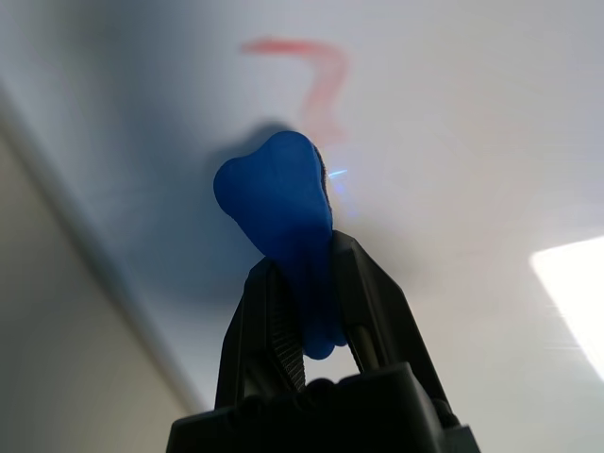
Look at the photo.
How far are the red squiggle at pixel (x=319, y=80) and the surface at (x=71, y=297) from each other? Reply in plain English.
Answer:
Around 5.6 inches.
Which of the surface at (x=236, y=372) and the surface at (x=209, y=106) is the camera farther from? Reply in plain English.
Answer:
It's the surface at (x=209, y=106).
Which would the camera see as farther away: the eraser at pixel (x=278, y=222) or the surface at (x=413, y=294)? Reply in plain English.
Answer:
The surface at (x=413, y=294), it's more distant.
Which sits further from the lens, the surface at (x=56, y=344) or the red squiggle at pixel (x=319, y=80)? Reply in plain English.
Answer:
That's the surface at (x=56, y=344).
What is the direct line distance between the surface at (x=209, y=106) and the eraser at pixel (x=278, y=222)? Reply in plain English.
Answer:
Roughly 2.0 inches.
